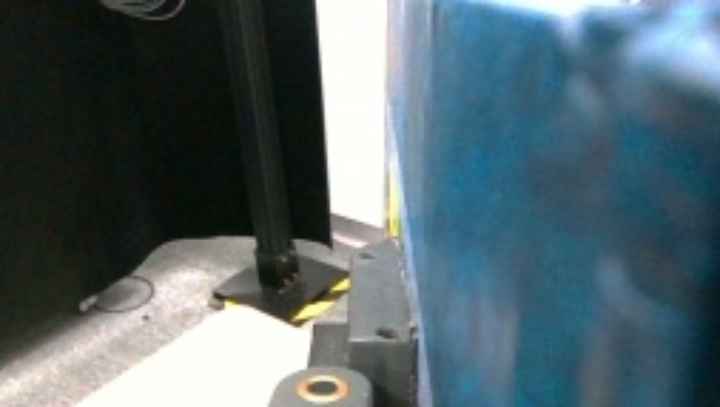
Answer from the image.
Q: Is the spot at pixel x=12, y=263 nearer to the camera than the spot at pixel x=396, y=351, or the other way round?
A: spot at pixel x=396, y=351
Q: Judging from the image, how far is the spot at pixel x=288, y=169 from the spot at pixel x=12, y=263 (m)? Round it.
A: 0.7
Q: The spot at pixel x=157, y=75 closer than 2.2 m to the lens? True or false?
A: true
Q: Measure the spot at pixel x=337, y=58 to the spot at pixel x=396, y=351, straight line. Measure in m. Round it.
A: 1.8
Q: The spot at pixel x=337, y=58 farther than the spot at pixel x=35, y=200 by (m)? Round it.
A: 0.4
